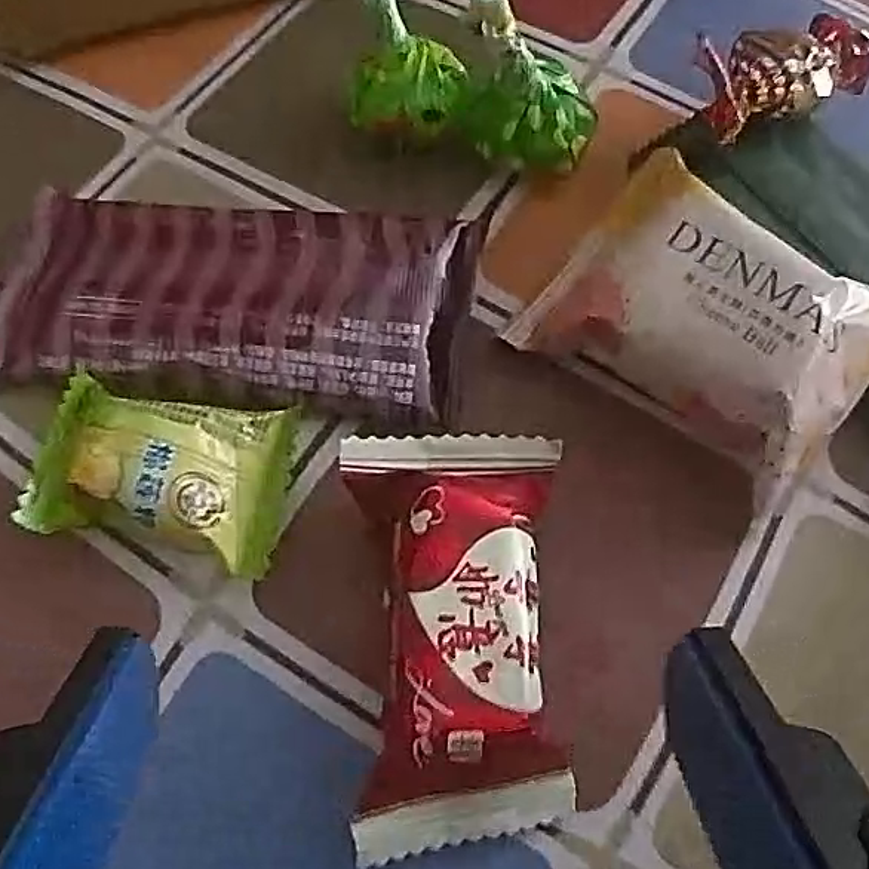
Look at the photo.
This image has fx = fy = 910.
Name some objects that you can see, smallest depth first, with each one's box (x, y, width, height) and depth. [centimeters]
red candy packet: [340, 436, 235, 432]; 11.7 cm
yellow green candy packet: [12, 371, 285, 207]; 14.2 cm

